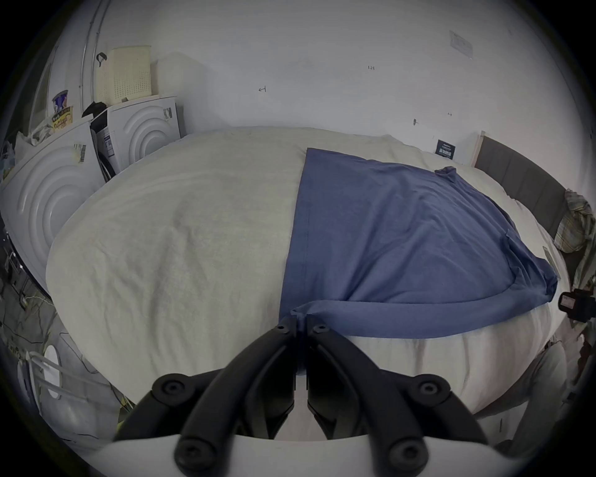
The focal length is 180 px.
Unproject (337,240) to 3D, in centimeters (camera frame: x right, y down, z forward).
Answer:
(4.5, 0.2, 20.1)

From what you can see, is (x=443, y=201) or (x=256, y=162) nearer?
(x=443, y=201)

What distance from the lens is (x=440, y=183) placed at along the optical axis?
1.178 ft

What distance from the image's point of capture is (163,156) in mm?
503

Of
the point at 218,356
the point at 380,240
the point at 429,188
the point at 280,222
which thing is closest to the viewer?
the point at 218,356

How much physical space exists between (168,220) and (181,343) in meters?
0.189

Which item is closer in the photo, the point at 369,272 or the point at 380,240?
the point at 369,272

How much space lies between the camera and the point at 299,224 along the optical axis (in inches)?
8.80

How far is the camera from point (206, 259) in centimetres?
17.7

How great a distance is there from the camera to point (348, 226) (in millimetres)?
218

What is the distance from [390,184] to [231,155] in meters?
0.401

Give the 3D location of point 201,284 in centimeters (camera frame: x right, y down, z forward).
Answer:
(-9.6, 4.5, 15.5)

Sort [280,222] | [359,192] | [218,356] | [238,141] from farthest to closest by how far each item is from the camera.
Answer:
[238,141] > [359,192] > [280,222] > [218,356]

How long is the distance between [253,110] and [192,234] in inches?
43.31

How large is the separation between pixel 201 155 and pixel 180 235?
14.47 inches

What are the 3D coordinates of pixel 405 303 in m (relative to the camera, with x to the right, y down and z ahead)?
(0.094, 0.057, 0.131)

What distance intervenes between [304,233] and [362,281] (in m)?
0.090

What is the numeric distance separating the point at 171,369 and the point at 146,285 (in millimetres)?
97

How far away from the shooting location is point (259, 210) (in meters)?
0.244

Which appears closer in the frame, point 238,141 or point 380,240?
point 380,240

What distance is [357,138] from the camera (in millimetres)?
739

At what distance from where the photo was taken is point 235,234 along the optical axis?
0.208 m

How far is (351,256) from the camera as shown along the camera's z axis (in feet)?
0.593
